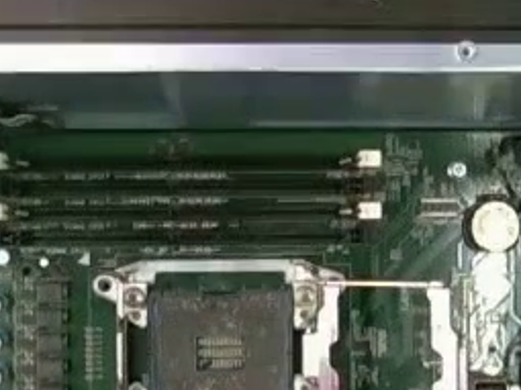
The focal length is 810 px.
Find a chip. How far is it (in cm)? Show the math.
Pixel: (219, 344)
Endpoints: (151, 358), (292, 356)
Size in the image = sqrt((292 - 151)**2 + (358 - 356)**2) = 141 px
Real size ~ 5.7 cm
Depth = focal length * real size / size in the image = 810 * 5.7 / 141 = 32.7 cm
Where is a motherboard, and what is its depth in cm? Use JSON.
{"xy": [70, 299], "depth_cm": 33.3}
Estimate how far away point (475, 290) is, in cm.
33.8
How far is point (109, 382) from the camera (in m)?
0.332
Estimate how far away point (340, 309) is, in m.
0.329
